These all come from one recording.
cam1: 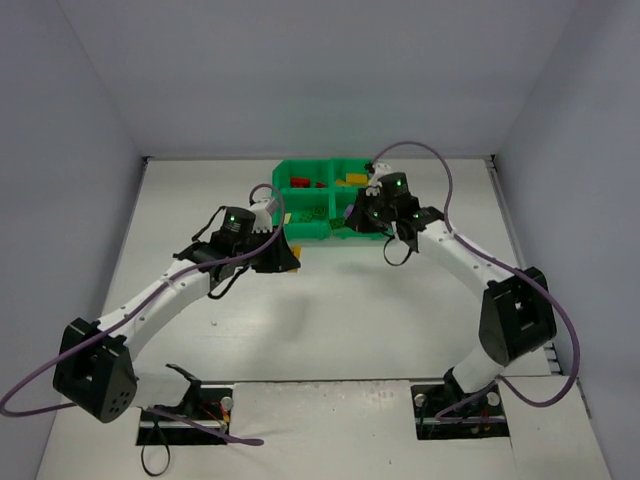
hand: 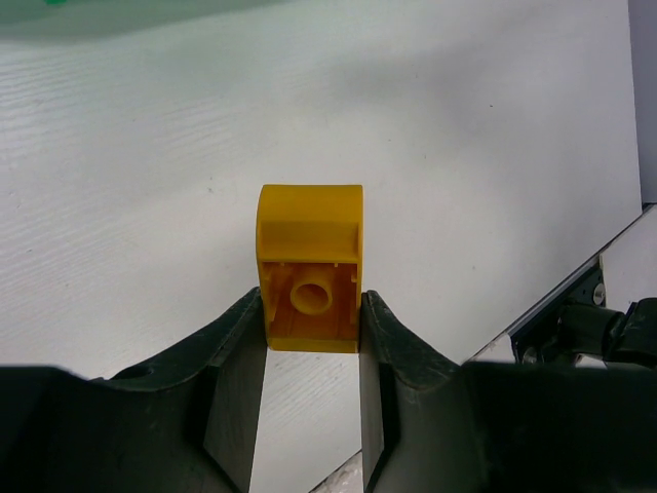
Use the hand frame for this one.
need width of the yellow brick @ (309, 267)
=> 31 mm
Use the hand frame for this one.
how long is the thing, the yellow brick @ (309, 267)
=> 56 mm
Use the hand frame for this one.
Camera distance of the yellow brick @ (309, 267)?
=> 128 mm
